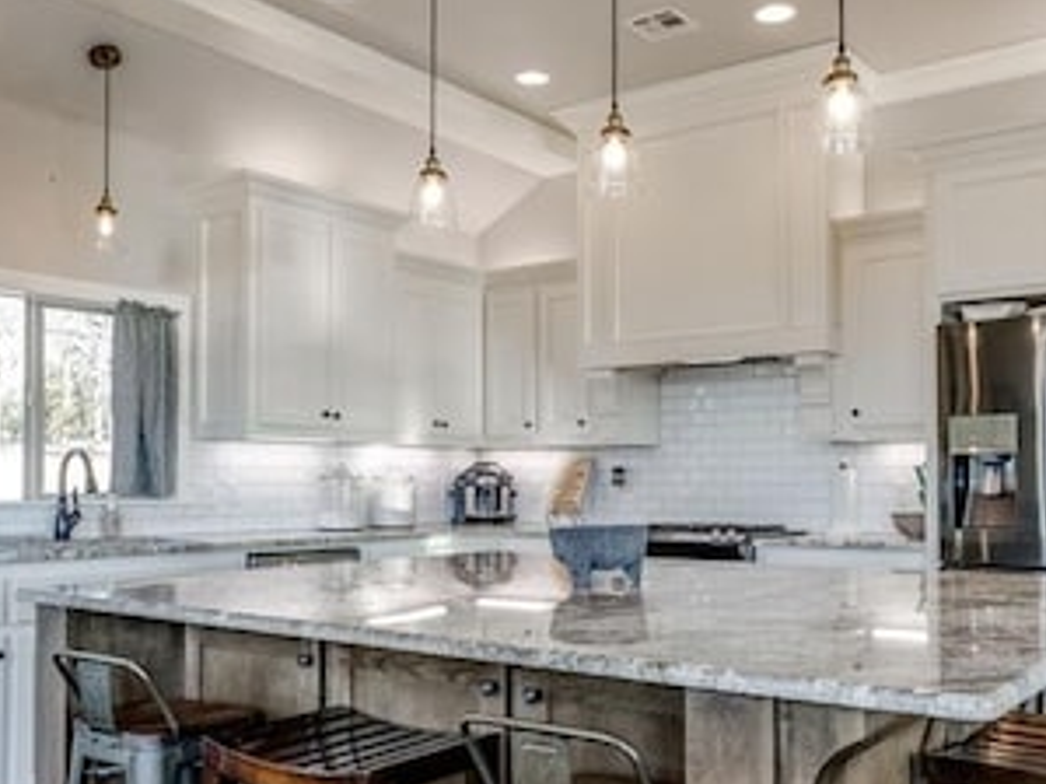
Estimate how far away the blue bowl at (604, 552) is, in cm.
262.1
